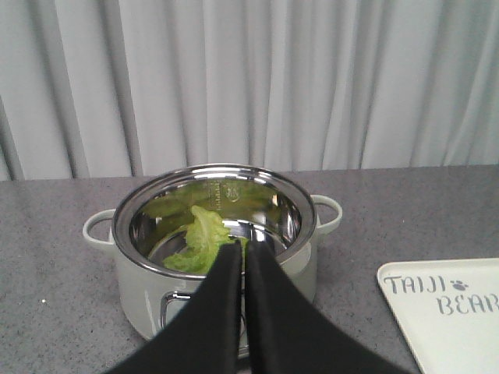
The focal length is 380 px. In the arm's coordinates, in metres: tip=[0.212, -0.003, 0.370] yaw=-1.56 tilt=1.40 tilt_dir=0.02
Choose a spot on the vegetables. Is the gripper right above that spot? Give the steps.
Vegetables: at (199, 237)
Going straight down, the gripper lands: below the image
Offset right in the image ≈ -0.051 m
Offset up in the image ≈ 0.300 m
Image right, in the arm's axes = (cos(yaw), sin(yaw)) = (cos(-1.56), sin(-1.56)) = (0.011, -1.000)
Image up, in the arm's axes = (-sin(yaw), cos(yaw)) = (1.000, 0.011)
Move = offset right * image right + offset up * image up = -0.051 * (0.011, -1.000) + 0.300 * (1.000, 0.011) = (0.299, 0.054) m
Target = tip + move = (0.212, -0.003) + (0.299, 0.054) = (0.511, 0.051) m
Distance to move = sqrt(0.299^2 + 0.054^2) = 0.304 m
Lined up (within 0.02 m)? 0.304 >= 0.02, so no
